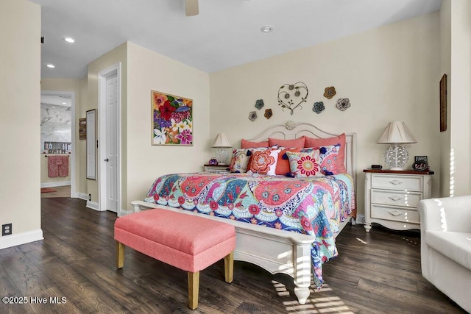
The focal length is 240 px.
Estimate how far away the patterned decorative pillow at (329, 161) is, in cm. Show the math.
Endpoints: (330, 145), (330, 175)
True size: about 36.6 cm
Size in the image = 175 - 145 = 30 px
Distance from the camera = focal length * true size / size in the image = 240 * 36.6 / 30 = 292.8 cm
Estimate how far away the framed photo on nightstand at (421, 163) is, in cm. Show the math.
Endpoints: (412, 166), (429, 166)
True size: about 20.1 cm
Size in the image = 429 - 412 = 17 px
Distance from the camera = focal length * true size / size in the image = 240 * 20.1 / 17 = 283.8 cm
